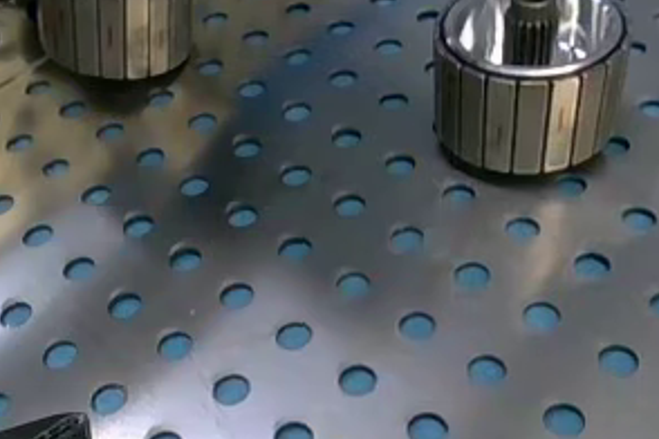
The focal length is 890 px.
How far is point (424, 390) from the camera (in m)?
0.146
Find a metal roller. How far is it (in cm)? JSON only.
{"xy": [530, 52], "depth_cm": 16.4}
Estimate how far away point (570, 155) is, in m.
0.166
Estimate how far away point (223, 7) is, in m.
0.228
